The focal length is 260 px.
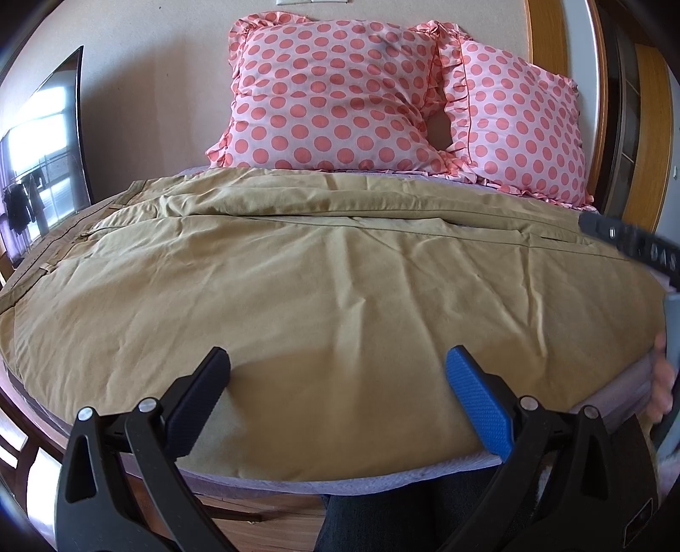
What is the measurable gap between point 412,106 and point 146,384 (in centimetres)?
63.5

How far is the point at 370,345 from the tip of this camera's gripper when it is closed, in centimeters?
1.9

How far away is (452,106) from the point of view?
436 millimetres

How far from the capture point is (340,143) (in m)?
0.44

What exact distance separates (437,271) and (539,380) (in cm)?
11.4

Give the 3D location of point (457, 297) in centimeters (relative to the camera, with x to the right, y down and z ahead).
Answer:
(8.4, 1.3, 17.2)

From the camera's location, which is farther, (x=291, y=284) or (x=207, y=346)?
(x=291, y=284)

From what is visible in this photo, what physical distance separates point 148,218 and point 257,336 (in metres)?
0.24

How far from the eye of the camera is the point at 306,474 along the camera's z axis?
8.2 centimetres

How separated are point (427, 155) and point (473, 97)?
0.579 feet

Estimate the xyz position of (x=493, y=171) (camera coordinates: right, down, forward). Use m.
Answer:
(0.320, -0.222, 0.439)

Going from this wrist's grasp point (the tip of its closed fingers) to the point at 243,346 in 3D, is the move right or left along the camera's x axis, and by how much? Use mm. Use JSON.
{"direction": "left", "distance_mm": 52}

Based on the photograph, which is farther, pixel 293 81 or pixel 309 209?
pixel 293 81

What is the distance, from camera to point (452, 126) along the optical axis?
0.46 m

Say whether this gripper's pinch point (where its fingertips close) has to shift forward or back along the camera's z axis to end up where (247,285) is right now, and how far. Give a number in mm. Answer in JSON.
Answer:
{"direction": "forward", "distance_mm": 44}

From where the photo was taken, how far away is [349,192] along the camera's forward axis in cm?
25.4

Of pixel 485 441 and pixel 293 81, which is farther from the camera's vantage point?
pixel 293 81

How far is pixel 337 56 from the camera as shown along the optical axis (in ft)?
1.35

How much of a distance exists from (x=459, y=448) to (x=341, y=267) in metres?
0.14

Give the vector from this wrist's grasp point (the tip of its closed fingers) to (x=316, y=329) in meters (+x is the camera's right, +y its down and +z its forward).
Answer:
(-0.012, -0.007, 0.016)

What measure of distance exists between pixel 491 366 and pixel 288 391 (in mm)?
110

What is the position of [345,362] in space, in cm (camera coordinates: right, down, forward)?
(0.3, 4.2, 12.8)

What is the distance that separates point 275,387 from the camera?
11.5cm

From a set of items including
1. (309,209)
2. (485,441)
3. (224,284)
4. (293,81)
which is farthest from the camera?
(293,81)

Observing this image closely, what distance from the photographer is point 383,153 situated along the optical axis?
1.464ft

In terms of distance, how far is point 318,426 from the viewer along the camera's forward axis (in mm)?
100

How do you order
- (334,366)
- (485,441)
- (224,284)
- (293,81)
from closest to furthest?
(485,441) → (334,366) → (224,284) → (293,81)
